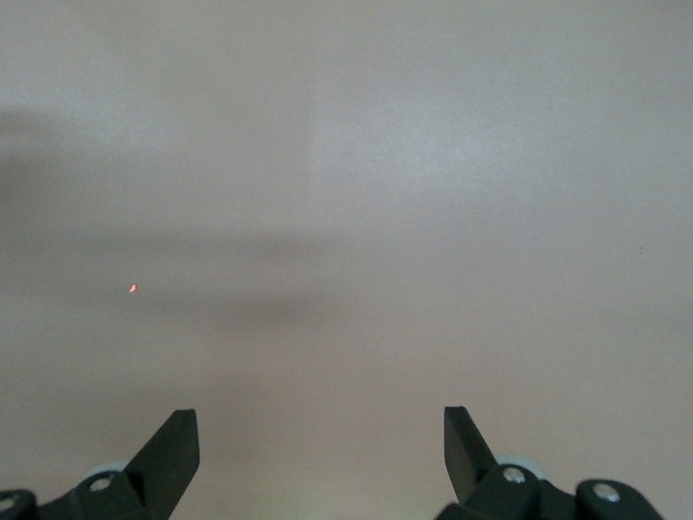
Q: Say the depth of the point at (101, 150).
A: ~58.0 centimeters
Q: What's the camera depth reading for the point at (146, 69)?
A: ~56.2 centimeters
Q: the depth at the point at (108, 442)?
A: ~65.2 centimeters
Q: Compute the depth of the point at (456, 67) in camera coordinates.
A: ~55.2 centimeters
